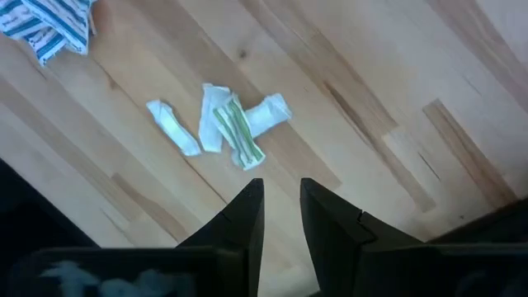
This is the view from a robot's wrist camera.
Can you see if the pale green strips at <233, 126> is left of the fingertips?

Yes

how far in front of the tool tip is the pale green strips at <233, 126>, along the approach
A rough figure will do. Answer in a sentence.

To be level with the pale green strips at <233, 126>, the gripper must still advance 10 centimetres.

